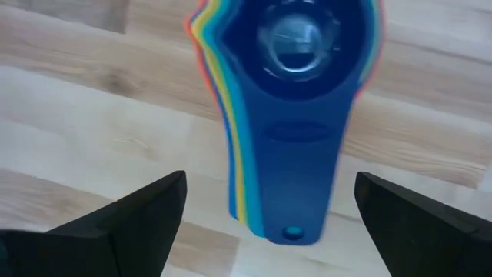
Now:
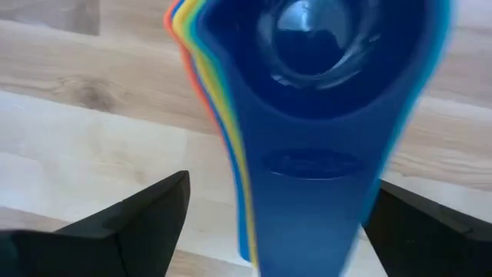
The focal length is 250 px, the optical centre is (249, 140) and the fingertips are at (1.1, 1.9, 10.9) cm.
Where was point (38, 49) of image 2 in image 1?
[74, 42]
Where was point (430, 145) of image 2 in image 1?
[387, 137]
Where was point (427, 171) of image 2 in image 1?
[387, 159]
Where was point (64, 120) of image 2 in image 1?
[89, 102]
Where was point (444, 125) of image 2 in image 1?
[396, 121]
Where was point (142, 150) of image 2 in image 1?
[153, 130]
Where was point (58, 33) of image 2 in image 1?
[91, 30]
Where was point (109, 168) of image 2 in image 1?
[124, 145]
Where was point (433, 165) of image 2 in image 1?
[392, 154]
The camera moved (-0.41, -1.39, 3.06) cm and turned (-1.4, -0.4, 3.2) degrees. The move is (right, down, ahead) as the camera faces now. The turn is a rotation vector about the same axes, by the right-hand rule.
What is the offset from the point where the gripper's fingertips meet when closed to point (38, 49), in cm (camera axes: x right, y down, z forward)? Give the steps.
Same point in image 1: (74, 42)
Lens distortion: small
With the camera's turn undone = (74, 42) rotated by (1.4, 0.4, -3.2) degrees = (70, 45)
Disparity in x = 70 − 38 = 32 px
Pixels from centre = 70 − 249 = -179 px
Depth = (focal length × move right − pixels from centre × move ahead) ÷ disparity = (250 × (-0.41) − (-179) × 3.06) ÷ 32 = (-102.5 − (-547.74)) ÷ 32 = 445.24 ÷ 32 = 13.9 cm
Right of the camera ≈ -11.9 cm
Down from the camera ≈ -5.1 cm
Offset = (right, down, depth) − fingertips = (-11.9, -5.1, 13.9) − (1.1, 1.9, 10.9) = (-13.0, -7.0, 3.0) cm
Between the fingers? no
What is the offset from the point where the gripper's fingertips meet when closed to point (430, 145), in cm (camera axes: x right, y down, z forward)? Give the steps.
Same point in image 1: (387, 137)
Lens distortion: small
With the camera's turn undone = (387, 137) rotated by (1.4, 0.4, -3.2) degrees = (389, 123)
Disparity in x = 389 − 430 = -41 px
Pixels from centre = 389 − 249 = 140 px
Depth = (focal length × move right − pixels from centre × move ahead) ÷ disparity = (250 × (-0.41) − 140 × 3.06) ÷ (-41) = (-102.5 − 428.4) ÷ (-41) = -530.9 ÷ (-41) = 12.9 cm
Right of the camera = (x − centre x) × depth ÷ focal length = (430 − 249) × 12.9 ÷ 250 = 9.3 cm
Down from the camera = (y − centre y) × depth ÷ focal length = (145 − 140) × 12.9 ÷ 250 = 0.3 cm
Offset = (right, down, depth) − fingertips = (9.3, 0.3, 12.9) − (1.1, 1.9, 10.9) = (8.2, -1.6, 2.0) cm
Between the fingers? no
